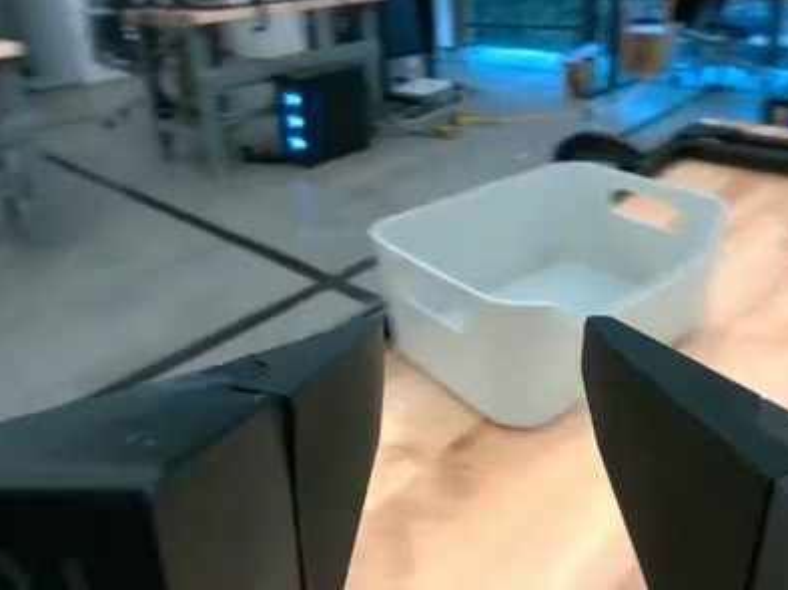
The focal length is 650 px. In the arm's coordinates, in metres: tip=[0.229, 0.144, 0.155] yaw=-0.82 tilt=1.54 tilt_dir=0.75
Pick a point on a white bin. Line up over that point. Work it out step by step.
White bin: at (520, 257)
Going straight down, the gripper lands: below the picture
Offset right in the picture ≈ 0.058 m
Offset up in the picture ≈ 0.351 m
Picture right, in the arm's axes = (cos(yaw), sin(yaw)) = (cos(-0.82), sin(-0.82)) = (0.682, -0.731)
Picture up, in the arm's axes = (-sin(yaw), cos(yaw)) = (0.731, 0.682)
Move = offset right × picture right + offset up × picture up = 0.058 × (0.682, -0.731) + 0.351 × (0.731, 0.682) = (0.296, 0.197) m
New position = tip + move = (0.229, 0.144) + (0.296, 0.197) = (0.525, 0.341) m
Distance to move = √(0.296² + 0.197²) = 0.356 m
Lined up before the move (within 0.02 m)? 0.356 ≥ 0.02, so no
